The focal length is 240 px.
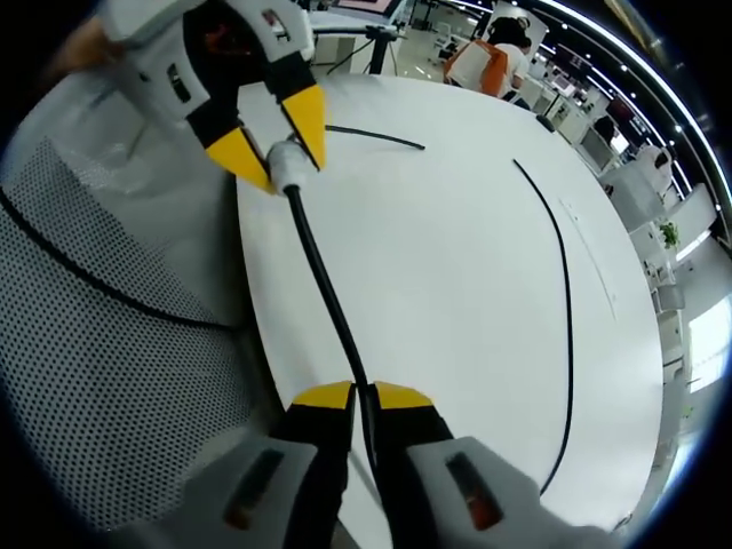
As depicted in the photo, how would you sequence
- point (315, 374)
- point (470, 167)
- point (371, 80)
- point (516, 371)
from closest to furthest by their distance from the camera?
point (315, 374), point (516, 371), point (470, 167), point (371, 80)

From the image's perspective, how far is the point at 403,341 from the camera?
199mm

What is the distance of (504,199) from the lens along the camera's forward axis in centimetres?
31.2

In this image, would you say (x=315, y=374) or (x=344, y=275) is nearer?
(x=315, y=374)

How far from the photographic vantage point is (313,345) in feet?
0.60

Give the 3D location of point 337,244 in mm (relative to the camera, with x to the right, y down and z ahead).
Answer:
(-27, -30, 224)

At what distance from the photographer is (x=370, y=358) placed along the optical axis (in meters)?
0.19

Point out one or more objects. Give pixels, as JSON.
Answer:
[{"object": "thin black cable", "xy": [325, 286]}]

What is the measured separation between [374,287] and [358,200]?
10.0 cm

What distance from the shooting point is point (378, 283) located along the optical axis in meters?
0.22

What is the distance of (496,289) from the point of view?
24.1cm

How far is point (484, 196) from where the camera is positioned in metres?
0.30

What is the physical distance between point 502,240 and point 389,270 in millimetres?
167

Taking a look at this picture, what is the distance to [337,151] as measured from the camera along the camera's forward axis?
0.28 meters

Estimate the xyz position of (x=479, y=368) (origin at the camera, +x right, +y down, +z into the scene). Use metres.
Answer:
(0.108, 0.088, 0.201)

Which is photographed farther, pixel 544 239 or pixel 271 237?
pixel 544 239

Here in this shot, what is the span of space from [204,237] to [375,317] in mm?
181

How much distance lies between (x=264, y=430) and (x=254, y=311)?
0.329 feet
